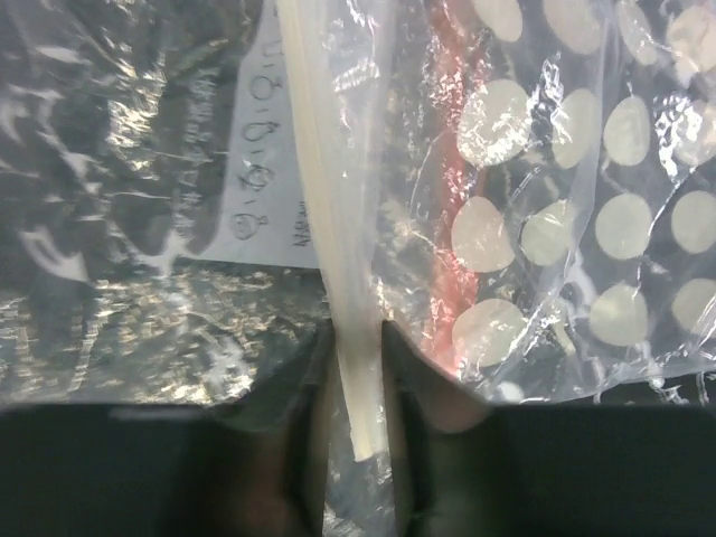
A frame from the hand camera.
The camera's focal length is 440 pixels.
Camera-to-zip-top bag at [582, 224] range? -> about 19.2 cm
Depth of the zipper at [331, 224] from the viewer? -> about 16.9 cm
What depth does the camera see the white printed label at [263, 169] at? -> about 16.4 cm
From this vantage point, how far off is the spot at [10, 156]? -> about 14.8 cm
What's the depth of the spot at [233, 444] in this frame? -> about 4.2 cm
How far off is the spot at [64, 128] from whoever took this picture? -> about 15.1 cm
Distance of the spot at [570, 374] from the lens? -> about 19.7 cm
Which has more distance from the camera: the spot at [484, 213] or the spot at [326, 323]? -> the spot at [484, 213]
